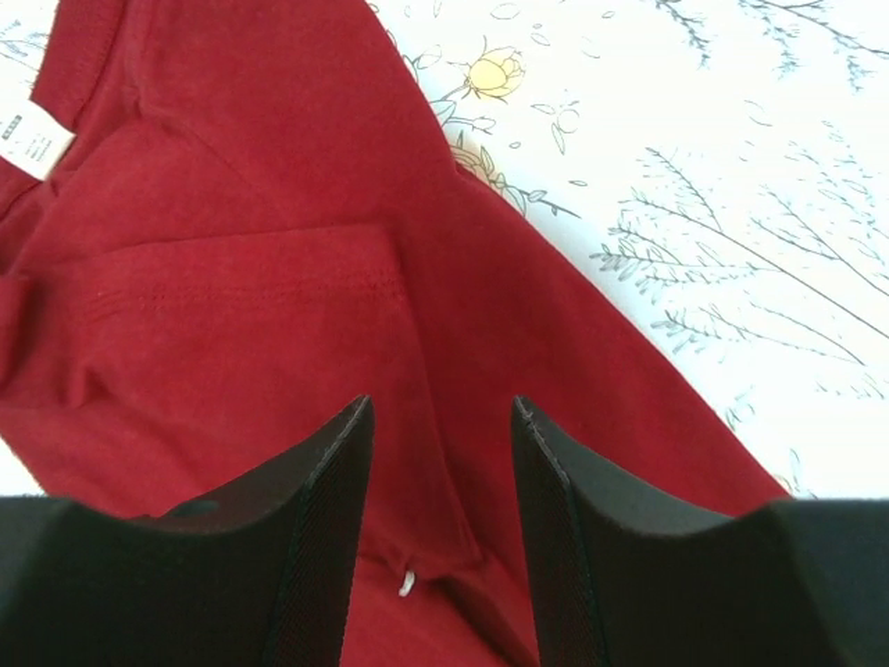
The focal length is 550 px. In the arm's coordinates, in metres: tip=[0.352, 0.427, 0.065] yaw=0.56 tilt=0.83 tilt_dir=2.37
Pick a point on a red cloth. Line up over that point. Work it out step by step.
Red cloth: at (257, 243)
Going straight down, the gripper lands at: (467, 390)
Offset right in the image ≈ -0.073 m
Offset up in the image ≈ 0.049 m
Image right, in the arm's axes = (cos(yaw), sin(yaw)) = (cos(0.56), sin(0.56)) = (0.847, 0.531)
Image up, in the arm's axes = (-sin(yaw), cos(yaw)) = (-0.531, 0.847)
Move = offset right × image right + offset up × image up = -0.073 × (0.847, 0.531) + 0.049 × (-0.531, 0.847) = (-0.088, 0.003) m
Target = tip + move = (0.352, 0.427) + (-0.088, 0.003) = (0.264, 0.430) m
Length of the move = √((-0.088)² + 0.003²) = 0.088 m
Lined up before the move (within 0.02 m)? 0.088 ≥ 0.02, so no
